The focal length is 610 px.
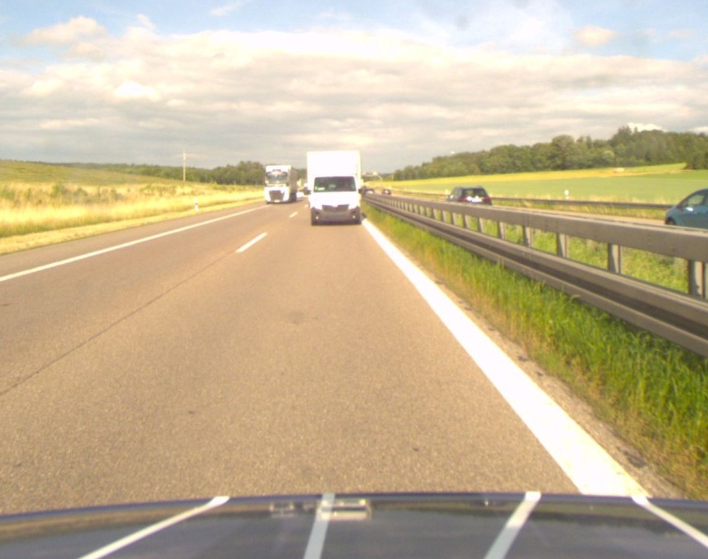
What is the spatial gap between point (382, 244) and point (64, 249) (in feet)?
32.2

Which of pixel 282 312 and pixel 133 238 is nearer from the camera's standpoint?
pixel 282 312

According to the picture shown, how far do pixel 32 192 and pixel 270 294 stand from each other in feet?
167

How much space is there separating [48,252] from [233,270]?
27.7ft

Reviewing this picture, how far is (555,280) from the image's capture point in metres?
6.17

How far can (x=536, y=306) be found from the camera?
7008mm

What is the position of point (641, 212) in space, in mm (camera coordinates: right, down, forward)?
(14853, -3605, 31919)

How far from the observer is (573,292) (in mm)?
5757

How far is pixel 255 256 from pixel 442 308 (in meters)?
7.35

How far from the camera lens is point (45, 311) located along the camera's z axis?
28.7 ft

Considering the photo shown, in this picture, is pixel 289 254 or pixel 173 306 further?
pixel 289 254

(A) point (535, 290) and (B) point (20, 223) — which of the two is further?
(B) point (20, 223)

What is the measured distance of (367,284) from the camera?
10.3 m

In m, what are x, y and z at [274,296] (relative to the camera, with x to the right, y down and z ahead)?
(-1.26, 0.22, 9.45)

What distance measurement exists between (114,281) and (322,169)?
580 inches

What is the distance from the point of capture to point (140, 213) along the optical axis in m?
38.0

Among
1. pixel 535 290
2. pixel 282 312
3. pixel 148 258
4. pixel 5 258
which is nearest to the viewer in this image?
pixel 535 290

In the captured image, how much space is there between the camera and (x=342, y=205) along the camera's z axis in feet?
79.8

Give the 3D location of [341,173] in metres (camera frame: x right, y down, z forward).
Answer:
(-0.61, -4.54, 25.39)

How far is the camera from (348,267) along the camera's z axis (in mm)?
12569

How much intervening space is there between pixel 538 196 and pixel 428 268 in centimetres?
3985

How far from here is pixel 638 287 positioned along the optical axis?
21.7 ft

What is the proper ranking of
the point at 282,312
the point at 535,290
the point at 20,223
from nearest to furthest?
1. the point at 535,290
2. the point at 282,312
3. the point at 20,223
